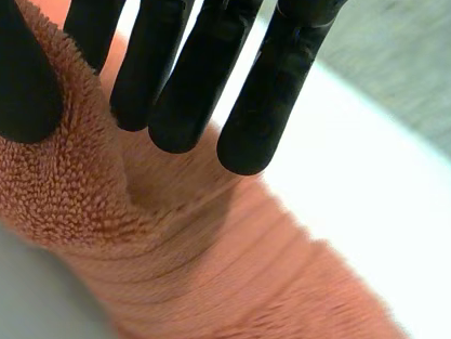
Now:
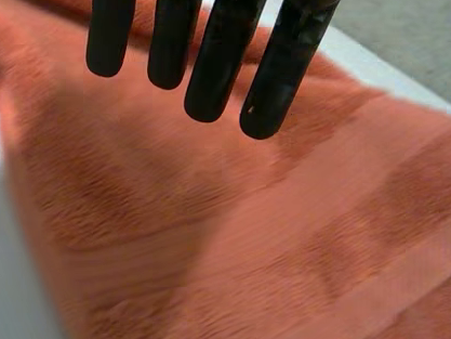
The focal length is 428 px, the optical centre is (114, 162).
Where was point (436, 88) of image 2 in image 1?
[338, 70]
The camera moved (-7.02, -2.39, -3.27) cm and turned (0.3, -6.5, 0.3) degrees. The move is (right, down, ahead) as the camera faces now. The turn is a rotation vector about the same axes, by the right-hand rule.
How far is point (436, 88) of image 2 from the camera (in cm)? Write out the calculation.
Same point in image 1: (338, 70)
Lens distortion: too large to triangulate
Depth ≈ 58.9 cm
